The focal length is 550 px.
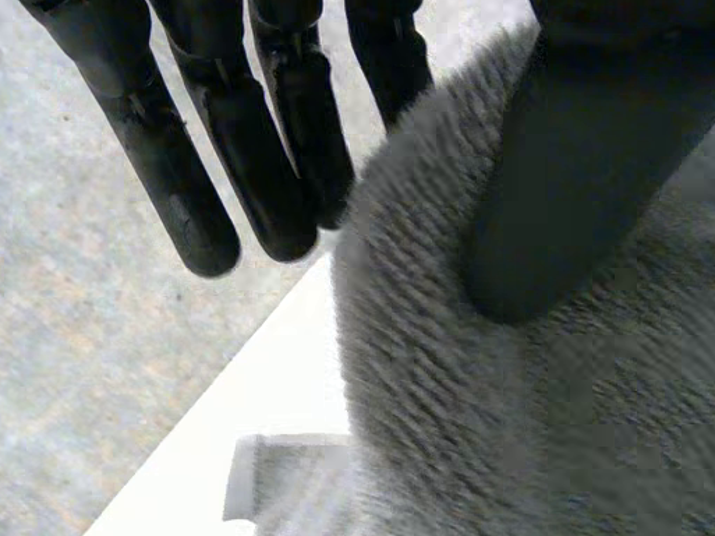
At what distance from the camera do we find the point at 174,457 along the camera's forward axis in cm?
57.5

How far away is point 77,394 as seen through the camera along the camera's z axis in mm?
621

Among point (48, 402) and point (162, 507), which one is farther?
point (48, 402)

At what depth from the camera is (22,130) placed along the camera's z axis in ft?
1.924

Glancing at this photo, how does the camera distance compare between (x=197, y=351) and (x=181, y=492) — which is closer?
(x=181, y=492)

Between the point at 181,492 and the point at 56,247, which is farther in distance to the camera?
the point at 56,247

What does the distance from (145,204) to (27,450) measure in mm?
302

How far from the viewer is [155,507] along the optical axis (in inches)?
20.08

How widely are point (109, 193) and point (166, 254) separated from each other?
3.59 inches

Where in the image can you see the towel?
(593, 422)

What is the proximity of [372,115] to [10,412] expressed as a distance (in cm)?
54.6

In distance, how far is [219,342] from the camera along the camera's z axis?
0.668 metres

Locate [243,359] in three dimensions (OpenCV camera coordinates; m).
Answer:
(-0.133, 0.107, 0.643)

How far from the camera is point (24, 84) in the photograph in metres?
0.583

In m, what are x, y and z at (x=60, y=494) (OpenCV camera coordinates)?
(-0.337, 0.258, 0.622)

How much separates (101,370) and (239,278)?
0.186 m

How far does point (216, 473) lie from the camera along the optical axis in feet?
1.493

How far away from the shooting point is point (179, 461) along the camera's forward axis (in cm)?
55.5
